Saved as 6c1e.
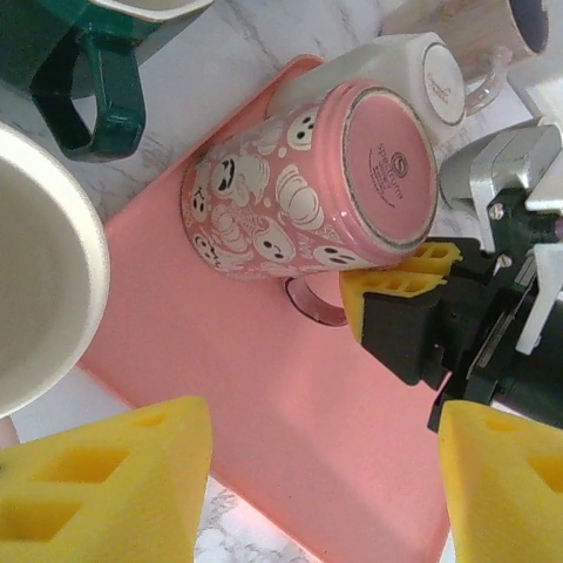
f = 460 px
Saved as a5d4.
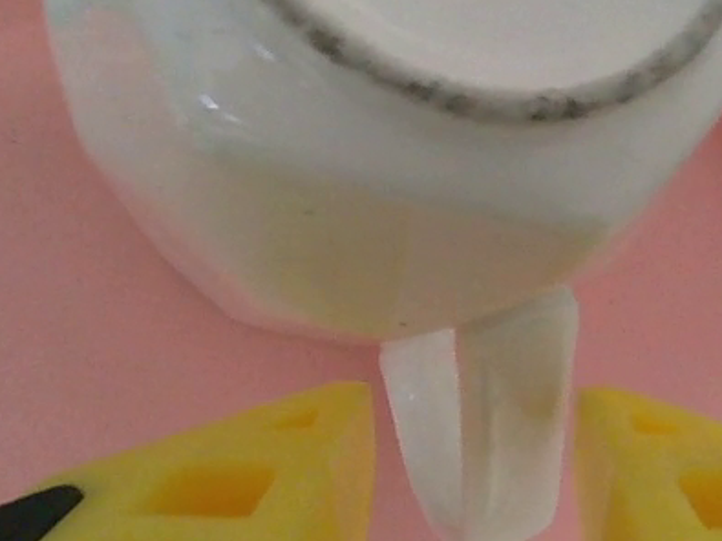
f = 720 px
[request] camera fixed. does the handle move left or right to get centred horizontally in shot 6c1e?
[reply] right
